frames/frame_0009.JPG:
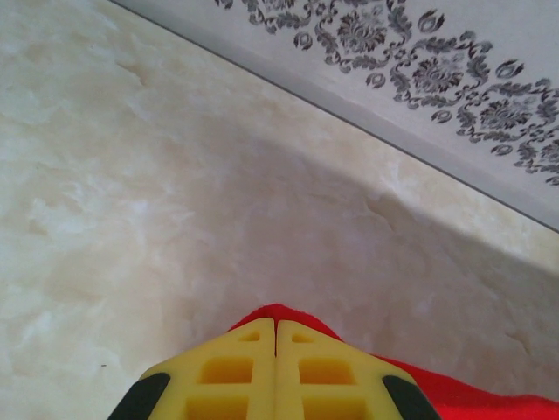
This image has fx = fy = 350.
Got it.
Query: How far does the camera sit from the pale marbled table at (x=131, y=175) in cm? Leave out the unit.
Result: 22.2
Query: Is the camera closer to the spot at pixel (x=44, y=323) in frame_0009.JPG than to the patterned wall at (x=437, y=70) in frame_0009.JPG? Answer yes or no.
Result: Yes
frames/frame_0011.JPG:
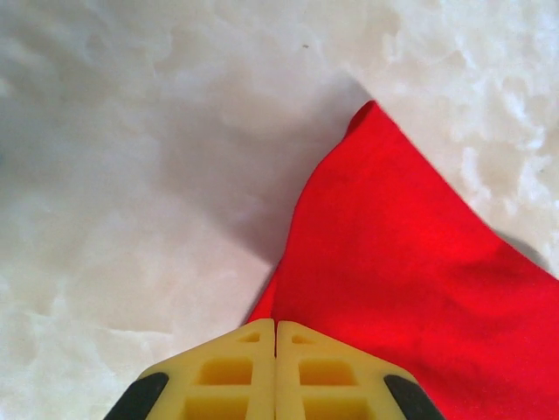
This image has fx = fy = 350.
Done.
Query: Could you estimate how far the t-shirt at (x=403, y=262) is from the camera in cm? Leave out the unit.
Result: 17.0
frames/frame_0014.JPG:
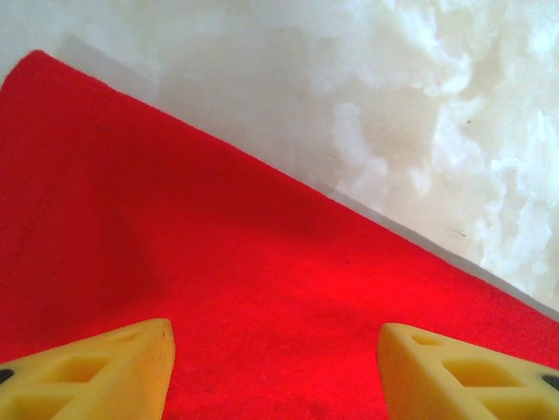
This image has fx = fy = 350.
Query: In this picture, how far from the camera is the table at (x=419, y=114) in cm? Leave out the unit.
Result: 14.4
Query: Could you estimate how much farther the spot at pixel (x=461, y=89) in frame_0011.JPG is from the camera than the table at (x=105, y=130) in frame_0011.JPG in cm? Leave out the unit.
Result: 6.5
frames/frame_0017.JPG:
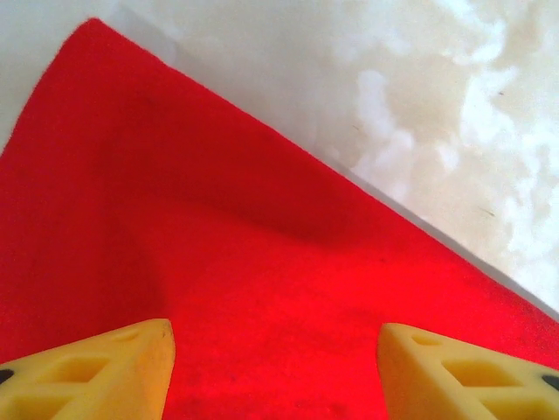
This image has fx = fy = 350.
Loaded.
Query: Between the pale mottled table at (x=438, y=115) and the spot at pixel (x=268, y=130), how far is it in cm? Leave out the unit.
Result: 7.2
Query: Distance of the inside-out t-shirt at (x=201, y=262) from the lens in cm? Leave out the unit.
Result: 10.7
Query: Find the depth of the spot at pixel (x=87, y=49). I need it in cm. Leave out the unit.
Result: 9.5
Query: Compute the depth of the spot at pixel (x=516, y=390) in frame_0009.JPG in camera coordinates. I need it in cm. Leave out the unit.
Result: 26.8
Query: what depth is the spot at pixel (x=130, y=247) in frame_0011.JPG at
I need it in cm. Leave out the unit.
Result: 13.2
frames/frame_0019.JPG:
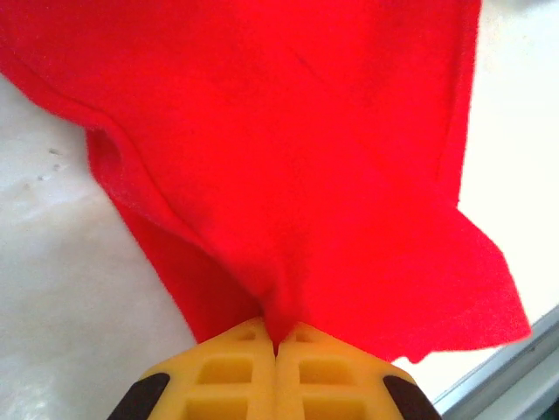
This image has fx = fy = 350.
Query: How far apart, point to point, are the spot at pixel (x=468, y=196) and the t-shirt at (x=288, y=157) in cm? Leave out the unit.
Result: 7.6
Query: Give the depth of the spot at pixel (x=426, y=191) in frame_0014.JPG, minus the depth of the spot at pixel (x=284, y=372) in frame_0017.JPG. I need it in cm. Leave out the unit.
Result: 2.9
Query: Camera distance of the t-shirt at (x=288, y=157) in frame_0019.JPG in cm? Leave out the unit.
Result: 10.4
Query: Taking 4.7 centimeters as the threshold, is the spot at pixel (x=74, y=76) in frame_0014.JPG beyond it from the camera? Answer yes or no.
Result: Yes
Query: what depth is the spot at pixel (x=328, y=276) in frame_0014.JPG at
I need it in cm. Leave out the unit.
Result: 13.0
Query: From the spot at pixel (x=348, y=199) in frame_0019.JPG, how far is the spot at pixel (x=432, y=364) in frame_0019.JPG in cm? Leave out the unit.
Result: 7.1
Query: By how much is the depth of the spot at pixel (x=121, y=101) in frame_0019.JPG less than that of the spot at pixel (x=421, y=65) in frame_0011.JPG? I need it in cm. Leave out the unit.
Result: 9.6
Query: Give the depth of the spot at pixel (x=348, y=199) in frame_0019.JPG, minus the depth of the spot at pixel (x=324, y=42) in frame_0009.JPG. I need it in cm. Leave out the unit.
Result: -12.1
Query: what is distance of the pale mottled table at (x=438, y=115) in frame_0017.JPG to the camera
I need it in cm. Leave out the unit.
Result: 13.5
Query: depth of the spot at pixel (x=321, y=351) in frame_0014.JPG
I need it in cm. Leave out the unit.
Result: 13.1
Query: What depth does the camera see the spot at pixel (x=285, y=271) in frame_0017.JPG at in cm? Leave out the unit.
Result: 11.6
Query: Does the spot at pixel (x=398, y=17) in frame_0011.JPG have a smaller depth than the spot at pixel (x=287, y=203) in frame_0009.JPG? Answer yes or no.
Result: Yes
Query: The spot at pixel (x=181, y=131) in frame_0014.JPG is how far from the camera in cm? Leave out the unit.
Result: 10.8
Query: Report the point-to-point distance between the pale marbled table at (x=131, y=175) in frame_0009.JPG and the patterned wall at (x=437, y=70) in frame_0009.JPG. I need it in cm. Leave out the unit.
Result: 21.1
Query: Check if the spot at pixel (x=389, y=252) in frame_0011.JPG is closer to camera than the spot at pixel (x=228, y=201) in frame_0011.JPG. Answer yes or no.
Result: No
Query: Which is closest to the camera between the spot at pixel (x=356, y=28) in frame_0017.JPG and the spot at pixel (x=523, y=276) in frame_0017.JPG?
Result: spot at pixel (x=356, y=28) in frame_0017.JPG
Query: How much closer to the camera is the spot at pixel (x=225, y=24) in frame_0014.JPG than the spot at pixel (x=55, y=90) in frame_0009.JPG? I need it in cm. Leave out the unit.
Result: 10.7
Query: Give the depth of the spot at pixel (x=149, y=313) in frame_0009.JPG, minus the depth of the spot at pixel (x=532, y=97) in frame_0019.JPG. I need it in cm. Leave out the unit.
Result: 6.3
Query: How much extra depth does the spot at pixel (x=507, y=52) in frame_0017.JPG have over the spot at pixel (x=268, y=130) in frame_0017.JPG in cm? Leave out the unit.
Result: 3.2
